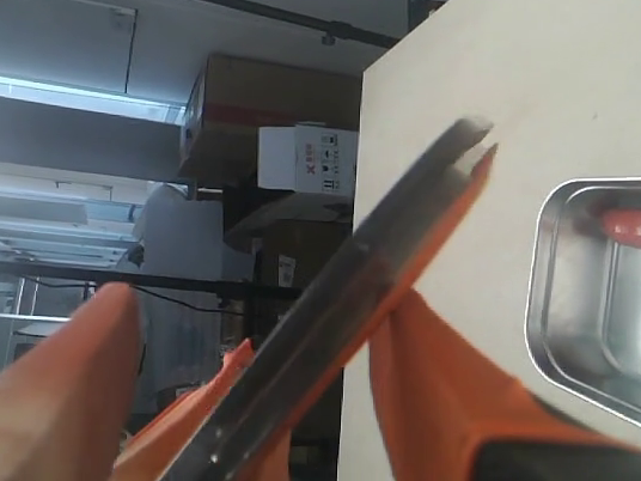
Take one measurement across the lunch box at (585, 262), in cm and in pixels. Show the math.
Actual size ~ 15.3 cm
Endpoints: (585, 178), (585, 400)
Size in pixels = 400 - 178 = 222 px
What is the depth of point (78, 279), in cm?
154.2
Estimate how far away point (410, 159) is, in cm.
82.6
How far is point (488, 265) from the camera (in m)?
0.620
